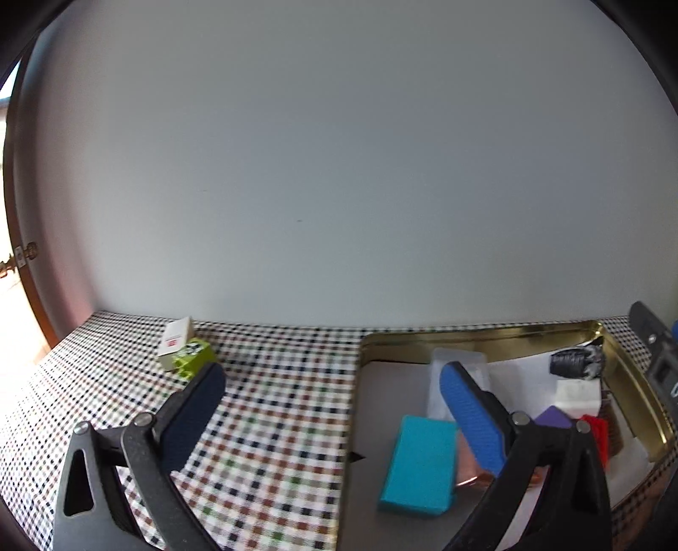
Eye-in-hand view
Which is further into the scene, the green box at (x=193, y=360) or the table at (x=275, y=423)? the green box
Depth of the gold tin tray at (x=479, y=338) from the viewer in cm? 22.2 centimetres
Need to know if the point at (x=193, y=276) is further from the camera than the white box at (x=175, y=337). yes
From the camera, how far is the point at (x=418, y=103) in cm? 20.4 centimetres
